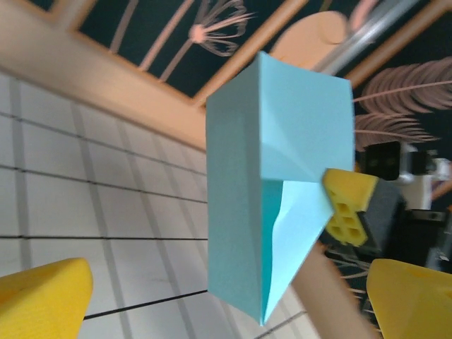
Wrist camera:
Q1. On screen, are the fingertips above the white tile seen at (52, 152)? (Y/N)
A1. N

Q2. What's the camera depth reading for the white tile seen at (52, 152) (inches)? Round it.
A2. 17

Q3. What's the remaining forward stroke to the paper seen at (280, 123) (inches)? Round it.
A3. 5

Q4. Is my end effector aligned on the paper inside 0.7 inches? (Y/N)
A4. N

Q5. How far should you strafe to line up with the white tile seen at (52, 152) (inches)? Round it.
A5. 10 left

